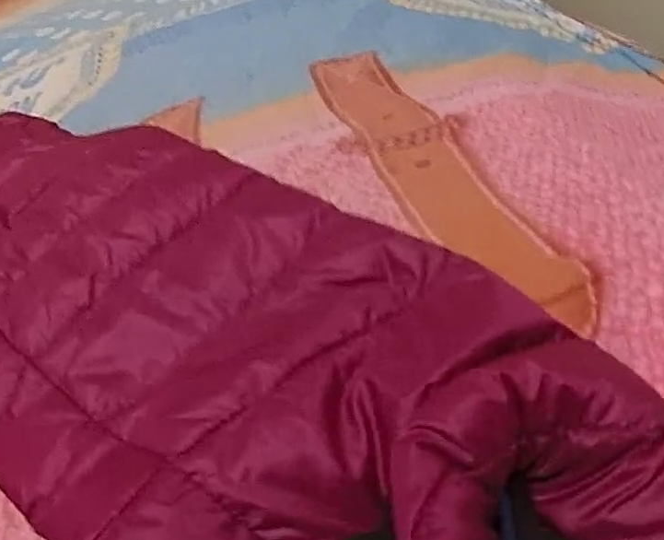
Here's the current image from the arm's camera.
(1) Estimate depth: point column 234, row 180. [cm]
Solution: 22.8
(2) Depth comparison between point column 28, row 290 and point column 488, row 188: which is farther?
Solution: point column 488, row 188
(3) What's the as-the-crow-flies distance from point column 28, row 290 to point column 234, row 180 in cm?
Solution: 9.5
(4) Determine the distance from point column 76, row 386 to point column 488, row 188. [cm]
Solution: 17.9
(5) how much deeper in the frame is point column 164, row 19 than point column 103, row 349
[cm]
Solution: 38.9
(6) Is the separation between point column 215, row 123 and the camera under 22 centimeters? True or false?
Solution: false
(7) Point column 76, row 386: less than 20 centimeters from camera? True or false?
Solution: true
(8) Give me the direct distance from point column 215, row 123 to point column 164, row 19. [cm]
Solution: 32.7
